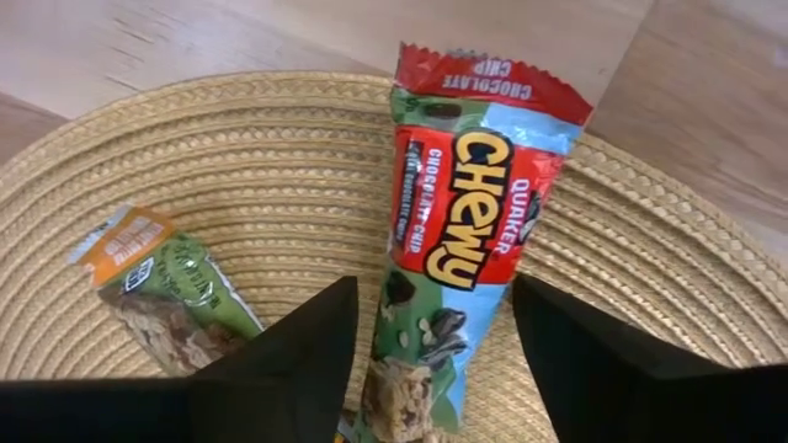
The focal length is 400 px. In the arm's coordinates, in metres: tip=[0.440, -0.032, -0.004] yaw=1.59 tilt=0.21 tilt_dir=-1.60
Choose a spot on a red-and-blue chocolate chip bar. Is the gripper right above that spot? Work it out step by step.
Red-and-blue chocolate chip bar: pixel (462, 234)
Going straight down, the gripper lands at: (437, 290)
Gap right in the image ≈ 0.006 m
Gap up in the image ≈ 0.024 m
Image right, in the arm's axes = (cos(yaw), sin(yaw)) = (cos(1.59), sin(1.59)) = (-0.019, 1.000)
Image up, in the arm's axes = (-sin(yaw), cos(yaw)) = (-1.000, -0.019)
Move = gap right × image right + gap up × image up = 0.006 × (-0.019, 1.000) + 0.024 × (-1.000, -0.019) = (-0.024, 0.006) m
Target = tip + move = (0.440, -0.032) + (-0.024, 0.006) = (0.416, -0.026) m
Length of the move = √((-0.024)² + 0.006²) = 0.025 m
Lined up (within 0.02 m)? 0.025 ≥ 0.02, so no
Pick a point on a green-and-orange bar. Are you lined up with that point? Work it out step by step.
Green-and-orange bar: pixel (166, 289)
Going straight down, the gripper lands at: (437, 290)
Gap right in the image ≈ -0.072 m
Gap up in the image ≈ 0.000 m
Image right, in the arm's axes = (cos(yaw), sin(yaw)) = (cos(1.59), sin(1.59)) = (-0.019, 1.000)
Image up, in the arm's axes = (-sin(yaw), cos(yaw)) = (-1.000, -0.019)
Move = gap right × image right + gap up × image up = -0.072 × (-0.019, 1.000) + 0.000 × (-1.000, -0.019) = (0.001, -0.072) m
Target = tip + move = (0.440, -0.032) + (0.001, -0.072) = (0.441, -0.104) m
Length of the move = √(0.001² + (-0.072)²) = 0.072 m
Lined up (within 0.02 m)? 0.072 ≥ 0.02, so no
